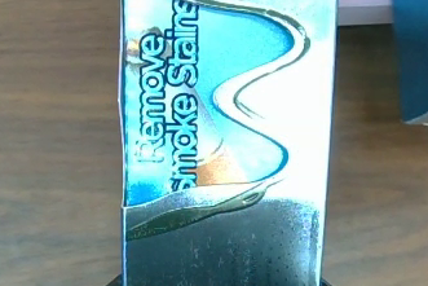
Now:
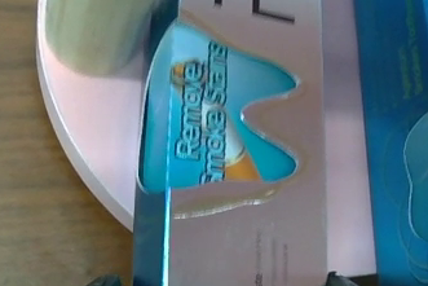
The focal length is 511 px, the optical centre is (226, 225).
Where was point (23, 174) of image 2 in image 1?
out of view
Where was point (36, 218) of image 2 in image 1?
out of view
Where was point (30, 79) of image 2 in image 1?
out of view
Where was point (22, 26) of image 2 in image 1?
out of view
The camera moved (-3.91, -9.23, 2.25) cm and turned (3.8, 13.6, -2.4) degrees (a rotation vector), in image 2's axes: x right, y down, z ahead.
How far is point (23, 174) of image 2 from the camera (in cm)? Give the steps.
In image 1: out of view, so can't triangulate
Depth by eye: about 18.2 cm
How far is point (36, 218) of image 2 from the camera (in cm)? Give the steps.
In image 1: out of view, so can't triangulate
Depth by eye: about 18.1 cm
